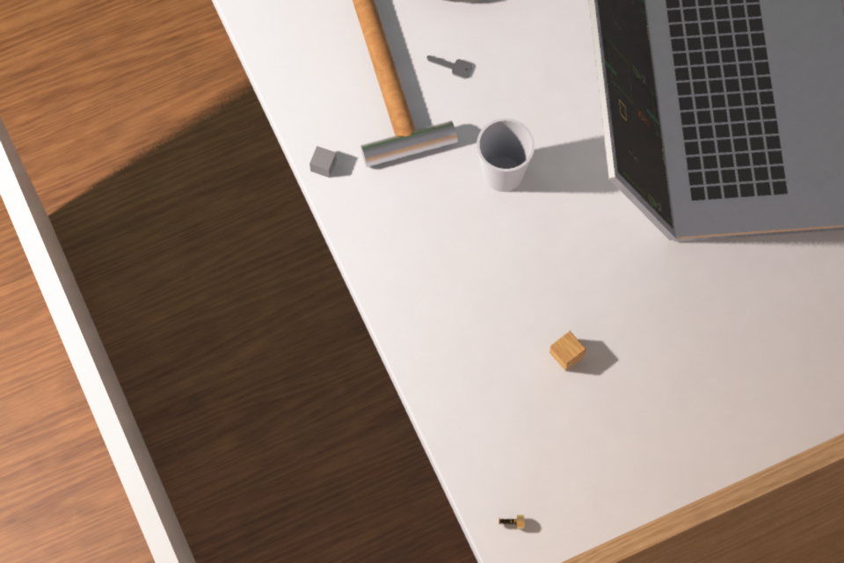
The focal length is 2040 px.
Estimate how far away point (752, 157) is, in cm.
235.8
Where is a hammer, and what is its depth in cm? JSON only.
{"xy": [395, 99], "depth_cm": 237.0}
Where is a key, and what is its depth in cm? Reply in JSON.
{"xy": [454, 67], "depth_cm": 240.7}
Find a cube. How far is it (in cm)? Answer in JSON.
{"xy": [323, 161], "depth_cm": 234.5}
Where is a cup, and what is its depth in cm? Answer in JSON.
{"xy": [505, 153], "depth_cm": 236.1}
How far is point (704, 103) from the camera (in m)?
2.381
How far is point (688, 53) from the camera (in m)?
2.403
